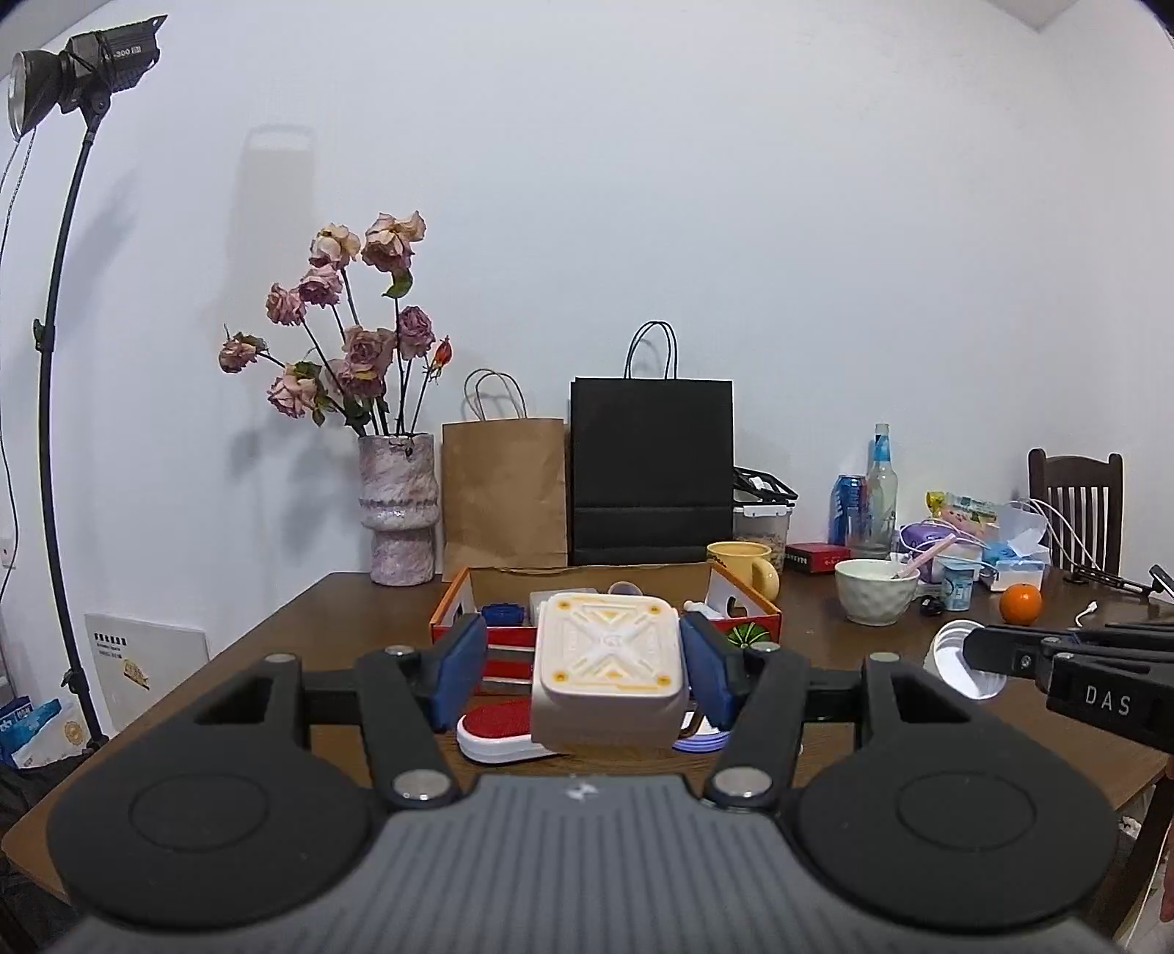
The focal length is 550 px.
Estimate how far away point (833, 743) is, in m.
0.37
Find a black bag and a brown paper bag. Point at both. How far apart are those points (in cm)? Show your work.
Black bag: pixel (654, 470), depth ≈ 83.8 cm
Brown paper bag: pixel (507, 492), depth ≈ 87.1 cm
Difference across the image ≈ 23.3 cm
Depth difference = 87.1 − 83.8 = 3.3 cm
Distance = √(difference across the image² + depth difference²) = √(23.3² + 3.3²) = 23.5 cm
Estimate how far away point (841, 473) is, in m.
0.97
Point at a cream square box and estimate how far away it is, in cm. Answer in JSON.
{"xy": [610, 661], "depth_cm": 13.8}
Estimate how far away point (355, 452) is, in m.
0.92
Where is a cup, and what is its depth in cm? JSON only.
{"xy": [958, 661], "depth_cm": 18.4}
